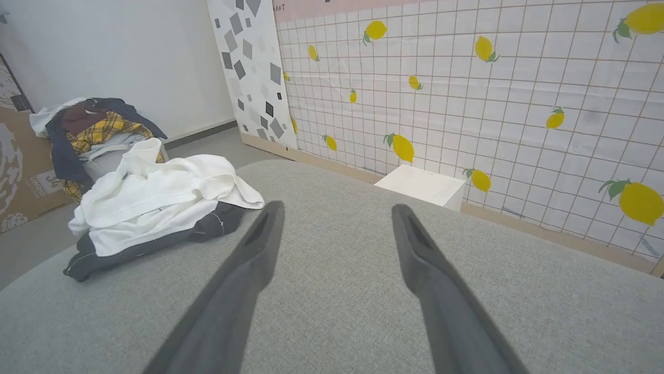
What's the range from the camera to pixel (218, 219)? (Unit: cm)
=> approx. 32.3 centimetres
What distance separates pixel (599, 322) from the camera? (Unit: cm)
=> approx. 19.5 centimetres
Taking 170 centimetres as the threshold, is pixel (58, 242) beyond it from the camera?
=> no
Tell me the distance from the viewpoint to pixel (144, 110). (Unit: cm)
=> approx. 158.4 centimetres
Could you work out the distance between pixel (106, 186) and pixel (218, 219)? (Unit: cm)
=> approx. 15.5 centimetres
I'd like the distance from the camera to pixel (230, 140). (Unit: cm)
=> approx. 174.4 centimetres
